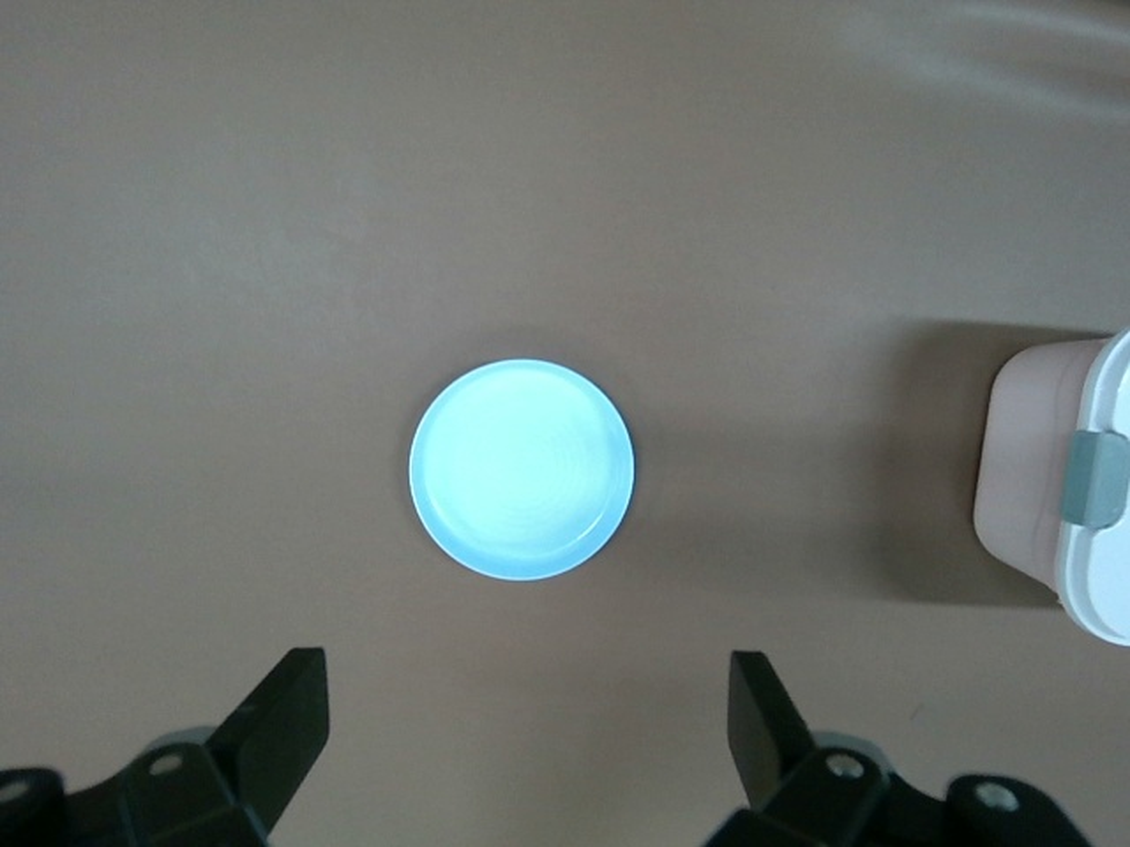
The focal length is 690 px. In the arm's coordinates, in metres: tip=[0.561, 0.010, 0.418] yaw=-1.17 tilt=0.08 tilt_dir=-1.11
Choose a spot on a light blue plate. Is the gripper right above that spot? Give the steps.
Light blue plate: pixel (519, 463)
Where the gripper would land: (519, 464)
Error right in the image ~ 0.000 m
Error up in the image ~ 0.001 m
Image right, in the arm's axes = (cos(yaw), sin(yaw)) = (cos(-1.17), sin(-1.17)) = (0.390, -0.921)
Image up, in the arm's axes = (-sin(yaw), cos(yaw)) = (0.921, 0.390)
Move = error right * image right + error up * image up = 0.000 * (0.390, -0.921) + 0.001 * (0.921, 0.390) = (0.001, 0.000) m
Target = tip + move = (0.561, 0.010) + (0.001, 0.000) = (0.562, 0.010) m
Distance to move = sqrt(0.001**2 + 0.000**2) = 0.001 m
Lined up (within 0.02 m)? 0.001 < 0.02, so yes
